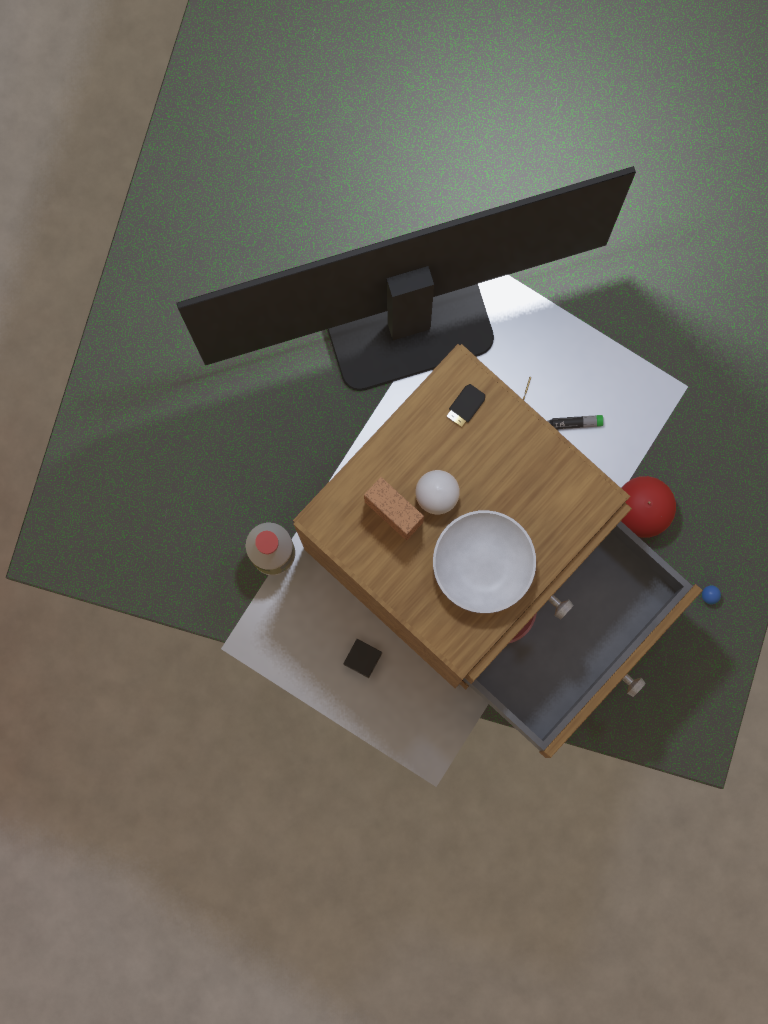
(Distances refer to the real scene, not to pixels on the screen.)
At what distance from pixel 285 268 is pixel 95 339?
284 millimetres

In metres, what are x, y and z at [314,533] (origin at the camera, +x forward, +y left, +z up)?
(2.542, 0.085, -0.026)

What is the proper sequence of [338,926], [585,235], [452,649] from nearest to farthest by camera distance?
[452,649] → [585,235] → [338,926]

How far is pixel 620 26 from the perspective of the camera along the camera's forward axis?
2.939 metres

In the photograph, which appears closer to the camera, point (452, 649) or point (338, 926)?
point (452, 649)

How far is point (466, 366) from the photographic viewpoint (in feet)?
8.419

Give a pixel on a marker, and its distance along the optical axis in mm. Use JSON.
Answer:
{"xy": [577, 422], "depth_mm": 2855}

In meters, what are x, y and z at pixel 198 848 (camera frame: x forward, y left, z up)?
(3.692, 0.331, -0.601)

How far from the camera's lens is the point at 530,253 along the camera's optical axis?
272.4cm

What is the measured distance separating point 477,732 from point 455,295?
3.566 ft

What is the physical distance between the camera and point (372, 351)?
2874mm

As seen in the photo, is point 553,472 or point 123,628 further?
point 123,628

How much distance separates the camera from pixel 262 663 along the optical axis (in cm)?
283.3

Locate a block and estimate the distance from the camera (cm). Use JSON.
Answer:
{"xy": [362, 658], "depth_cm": 279.4}

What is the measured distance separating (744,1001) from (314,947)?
2.513ft

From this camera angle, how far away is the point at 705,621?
2.836 metres

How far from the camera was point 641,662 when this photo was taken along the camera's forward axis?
2.830 metres

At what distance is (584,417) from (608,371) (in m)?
0.077

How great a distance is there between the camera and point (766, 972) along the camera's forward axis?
3660mm
